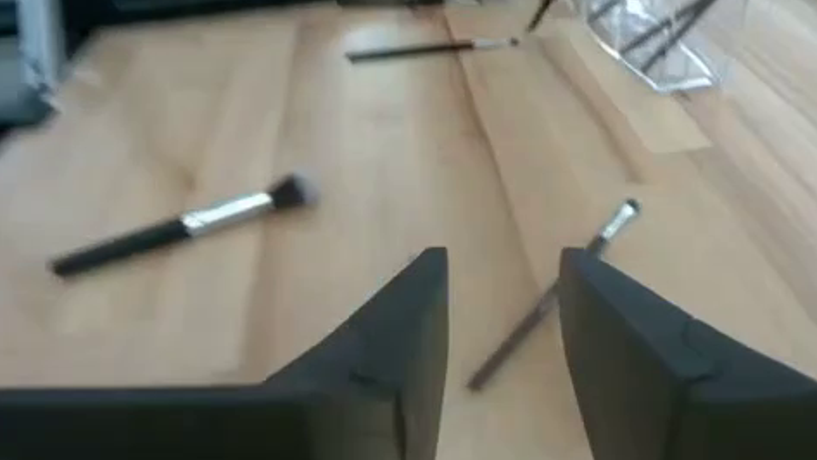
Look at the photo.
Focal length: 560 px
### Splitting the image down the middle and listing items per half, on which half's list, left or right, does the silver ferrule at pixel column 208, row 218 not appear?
right

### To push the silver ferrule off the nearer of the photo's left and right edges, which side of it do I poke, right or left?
right

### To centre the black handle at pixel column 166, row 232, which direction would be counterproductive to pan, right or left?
right

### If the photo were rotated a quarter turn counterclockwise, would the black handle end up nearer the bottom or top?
bottom

